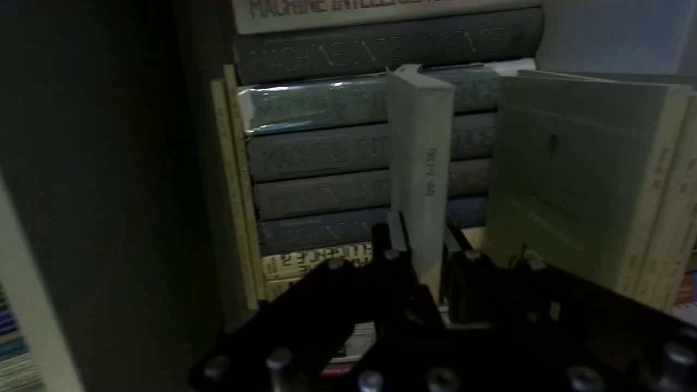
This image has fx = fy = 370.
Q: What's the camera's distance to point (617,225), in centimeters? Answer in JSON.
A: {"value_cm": 19.6}
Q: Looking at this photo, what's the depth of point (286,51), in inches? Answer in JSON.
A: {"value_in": 12.1}
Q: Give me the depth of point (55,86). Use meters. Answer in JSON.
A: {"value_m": 0.236}
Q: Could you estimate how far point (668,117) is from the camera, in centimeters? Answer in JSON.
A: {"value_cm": 17.0}
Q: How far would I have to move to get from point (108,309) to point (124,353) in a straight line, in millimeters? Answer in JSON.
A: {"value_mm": 45}
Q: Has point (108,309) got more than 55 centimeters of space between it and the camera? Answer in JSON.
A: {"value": false}
